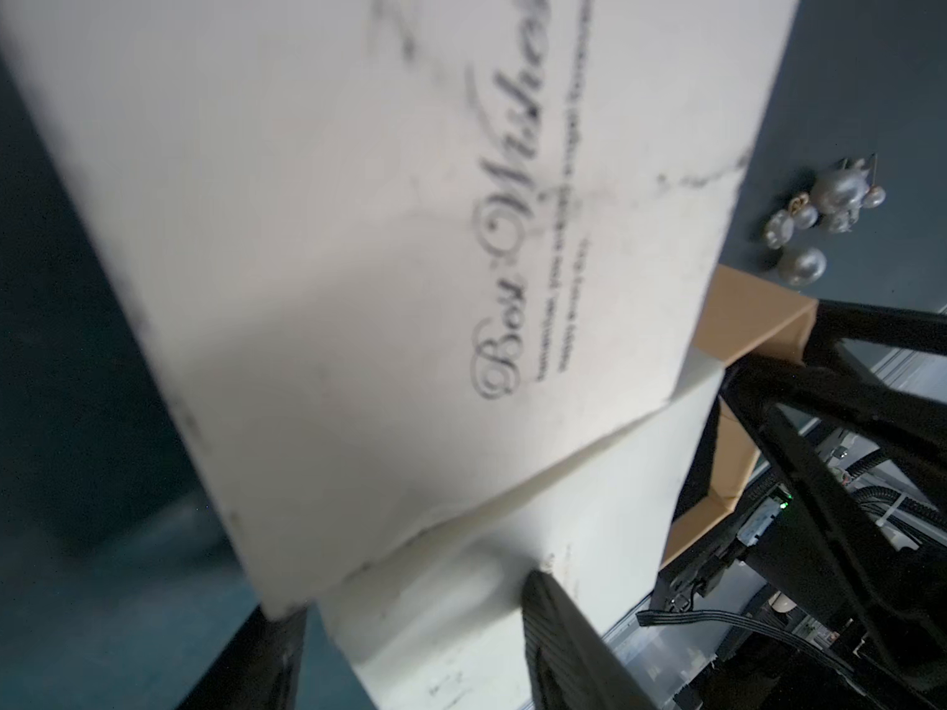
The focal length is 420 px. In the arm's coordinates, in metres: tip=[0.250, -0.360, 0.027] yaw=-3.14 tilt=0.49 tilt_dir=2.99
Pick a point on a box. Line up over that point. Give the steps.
Box: at (766, 332)
Going straight down, the gripper lands at: (419, 600)
Offset right in the picture ≈ 0.130 m
Offset up in the picture ≈ 0.031 m
Picture right, in the arm's axes = (cos(yaw), sin(yaw)) = (cos(-3.14), sin(-3.14)) = (-1.000, -0.002)
Picture up, in the arm's axes = (-sin(yaw), cos(yaw)) = (0.002, -1.000)
Move = offset right × picture right + offset up × picture up = 0.130 × (-1.000, -0.002) + 0.031 × (0.002, -1.000) = (-0.130, -0.031) m
Target = tip + move = (0.250, -0.360) + (-0.130, -0.031) = (0.120, -0.391) m
Length of the move = √((-0.130)² + (-0.031)²) = 0.134 m
Lined up before moving (within 0.02 m)? 0.134 ≥ 0.02, so no
